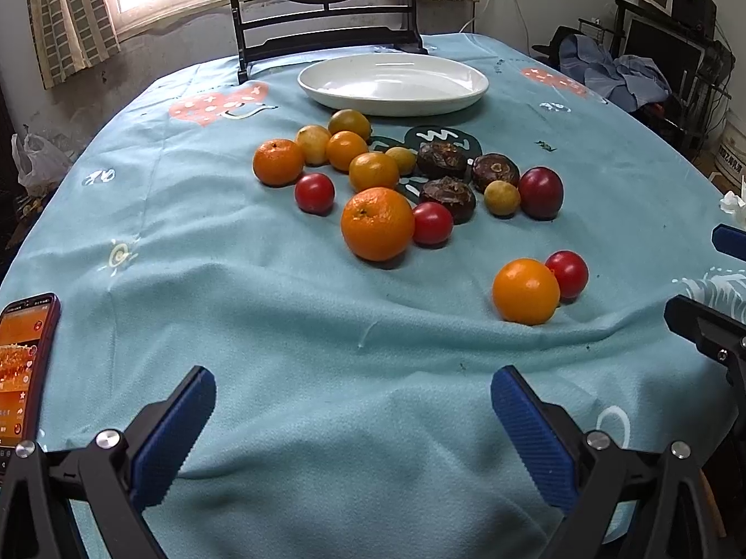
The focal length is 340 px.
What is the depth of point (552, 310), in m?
0.160
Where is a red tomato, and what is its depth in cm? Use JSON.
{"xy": [569, 268], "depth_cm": 17.5}
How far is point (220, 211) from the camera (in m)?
0.265
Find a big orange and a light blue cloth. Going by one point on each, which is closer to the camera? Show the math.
Big orange: at (378, 218), depth ~ 19.4 cm
Light blue cloth: at (353, 491), depth ~ 11.6 cm
Depths: 11.6 < 19.4
Answer: light blue cloth
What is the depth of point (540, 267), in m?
0.167
